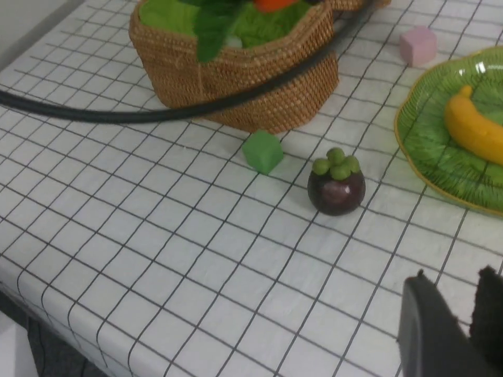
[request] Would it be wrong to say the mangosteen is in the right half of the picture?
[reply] no
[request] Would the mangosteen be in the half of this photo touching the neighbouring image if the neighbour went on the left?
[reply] no
